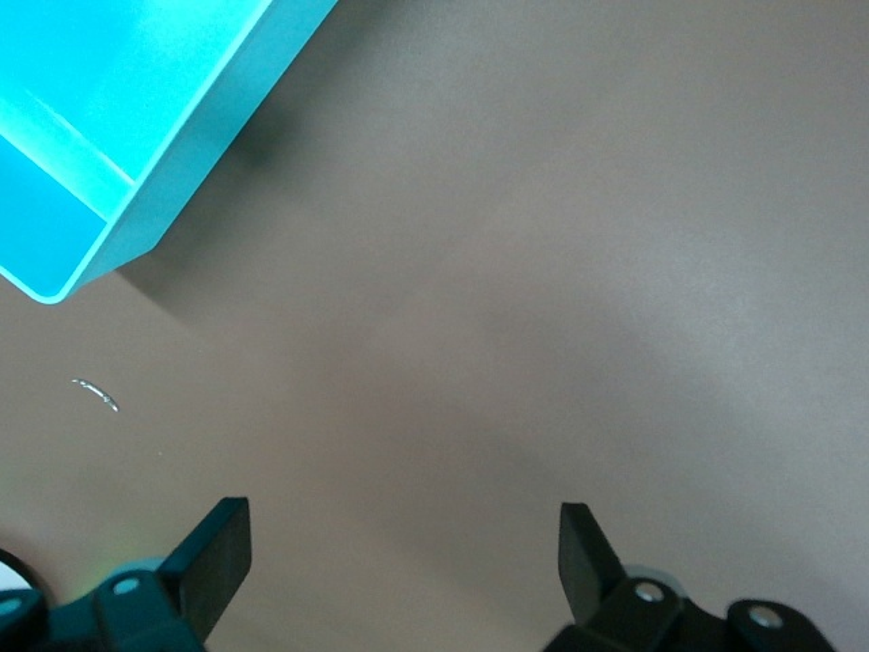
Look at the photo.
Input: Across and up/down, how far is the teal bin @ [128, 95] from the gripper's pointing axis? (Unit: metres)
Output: left 0.201m and up 0.205m
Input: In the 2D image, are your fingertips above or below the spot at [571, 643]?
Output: above
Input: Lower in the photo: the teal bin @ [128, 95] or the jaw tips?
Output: the jaw tips
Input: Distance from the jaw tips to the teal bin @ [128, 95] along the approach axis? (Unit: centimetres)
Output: about 20.8cm
